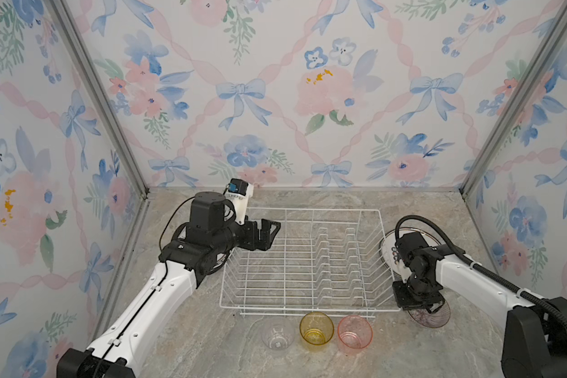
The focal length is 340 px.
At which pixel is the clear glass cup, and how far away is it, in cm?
(249, 288), 97.1 cm
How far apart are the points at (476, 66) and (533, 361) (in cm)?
79.7
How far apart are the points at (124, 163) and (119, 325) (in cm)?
81.3
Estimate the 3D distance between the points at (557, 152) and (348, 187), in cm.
61.2
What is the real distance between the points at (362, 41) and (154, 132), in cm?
67.6
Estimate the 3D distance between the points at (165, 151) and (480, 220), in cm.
112.1
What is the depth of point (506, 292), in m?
0.520
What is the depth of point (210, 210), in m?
0.602
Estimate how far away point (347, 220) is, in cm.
114.3
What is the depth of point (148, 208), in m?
1.199
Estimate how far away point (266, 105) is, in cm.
101.4
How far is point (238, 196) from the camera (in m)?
0.698
